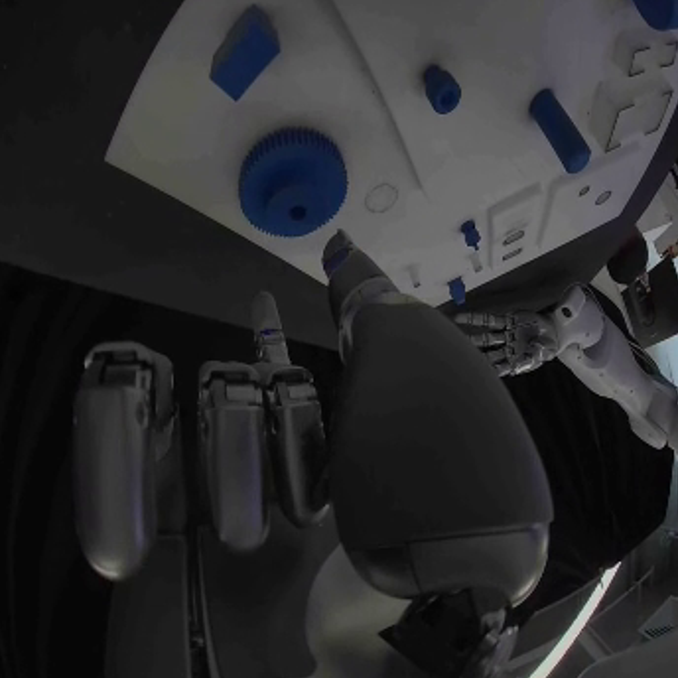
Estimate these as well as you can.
<question>Check whether the camera can see a gear. (Y/N)</question>
<answer>Y.</answer>
<question>What is the distance between the surface at column 483, row 174 and the surface at column 408, row 196, measured point to point?</question>
<answer>6.1 centimetres.</answer>
<question>Taking depth into account, what's the distance between the surface at column 227, row 101 and the surface at column 292, row 166?</question>
<answer>4.1 centimetres.</answer>
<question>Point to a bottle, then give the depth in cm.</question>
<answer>I don't see the bottle anywhere in the frame.</answer>
